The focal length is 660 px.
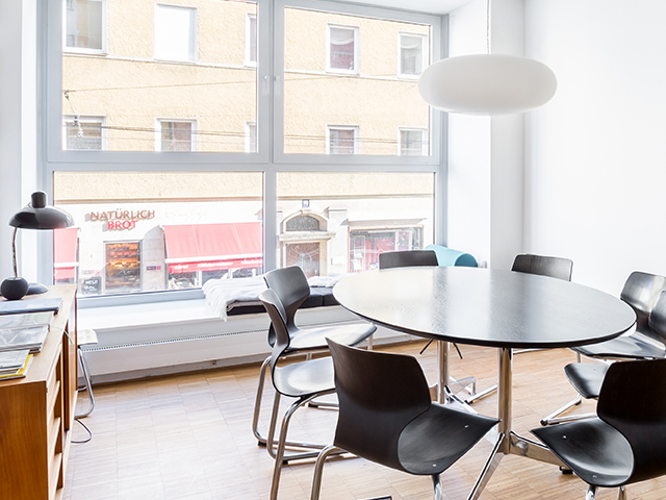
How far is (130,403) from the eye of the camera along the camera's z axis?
435 centimetres

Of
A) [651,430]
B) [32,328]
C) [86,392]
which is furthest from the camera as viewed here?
[86,392]

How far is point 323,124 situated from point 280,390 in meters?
3.26

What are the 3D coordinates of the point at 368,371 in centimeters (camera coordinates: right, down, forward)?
(12, 38, 213)

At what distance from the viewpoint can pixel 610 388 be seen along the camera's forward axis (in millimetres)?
1910

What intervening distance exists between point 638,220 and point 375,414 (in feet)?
9.36

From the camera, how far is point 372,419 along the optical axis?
2.19 m

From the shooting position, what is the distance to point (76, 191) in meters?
5.26

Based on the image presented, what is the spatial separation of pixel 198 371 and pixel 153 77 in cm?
221

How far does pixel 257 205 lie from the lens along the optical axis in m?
5.62

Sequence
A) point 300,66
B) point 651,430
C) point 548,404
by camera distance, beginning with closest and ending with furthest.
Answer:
point 651,430
point 548,404
point 300,66

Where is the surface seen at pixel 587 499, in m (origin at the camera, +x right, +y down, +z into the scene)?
(0.77, 0.75, 1.93)

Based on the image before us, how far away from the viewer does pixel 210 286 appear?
5362 millimetres

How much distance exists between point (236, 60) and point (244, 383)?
2.53 meters

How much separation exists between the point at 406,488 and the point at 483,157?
124 inches

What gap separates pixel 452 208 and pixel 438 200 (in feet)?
0.54

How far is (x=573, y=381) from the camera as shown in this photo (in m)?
2.77

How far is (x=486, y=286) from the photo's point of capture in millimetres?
3201

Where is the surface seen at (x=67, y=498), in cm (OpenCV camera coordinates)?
(-108, 104, 318)

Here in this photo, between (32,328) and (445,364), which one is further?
(445,364)

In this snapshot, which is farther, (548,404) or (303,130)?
(303,130)

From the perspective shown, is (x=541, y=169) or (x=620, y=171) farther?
(x=541, y=169)

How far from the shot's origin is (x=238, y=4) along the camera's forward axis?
5.46 metres
